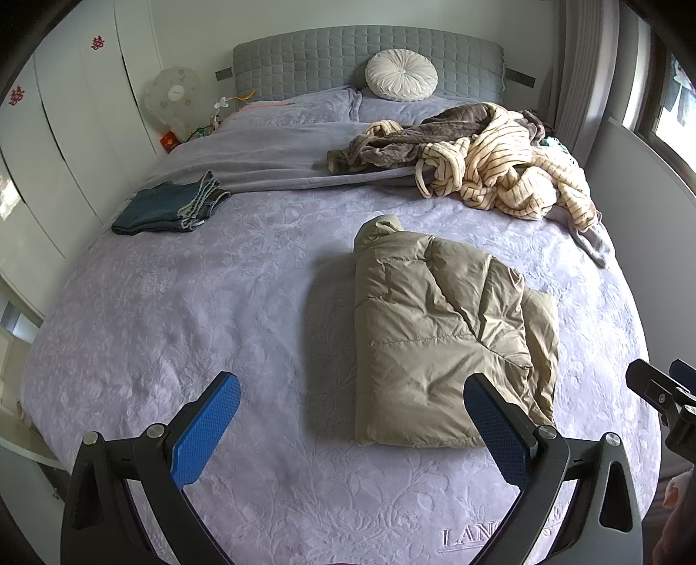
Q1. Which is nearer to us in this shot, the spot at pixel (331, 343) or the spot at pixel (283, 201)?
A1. The spot at pixel (331, 343).

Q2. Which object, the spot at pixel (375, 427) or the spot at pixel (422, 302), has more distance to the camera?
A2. The spot at pixel (422, 302).

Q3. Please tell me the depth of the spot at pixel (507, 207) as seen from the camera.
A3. About 592 mm.

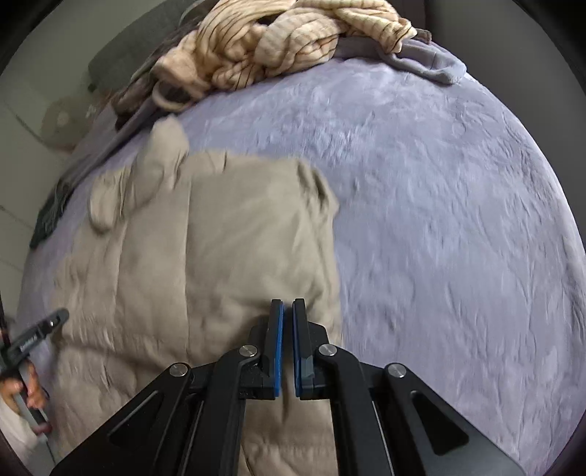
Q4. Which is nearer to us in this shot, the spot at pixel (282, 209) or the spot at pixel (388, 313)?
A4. The spot at pixel (388, 313).

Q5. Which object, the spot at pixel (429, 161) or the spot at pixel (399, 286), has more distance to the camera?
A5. The spot at pixel (429, 161).

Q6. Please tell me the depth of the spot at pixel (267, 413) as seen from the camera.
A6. About 107 mm.

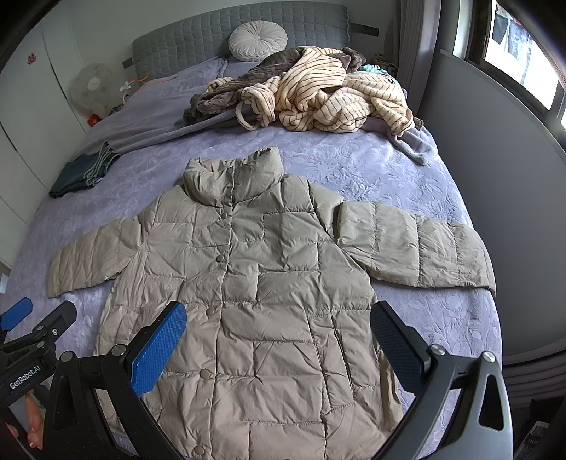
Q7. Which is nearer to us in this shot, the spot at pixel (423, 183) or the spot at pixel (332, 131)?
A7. The spot at pixel (423, 183).

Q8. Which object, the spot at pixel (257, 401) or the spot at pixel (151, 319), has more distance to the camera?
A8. The spot at pixel (151, 319).

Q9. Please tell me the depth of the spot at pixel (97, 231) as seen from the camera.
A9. About 433 mm.

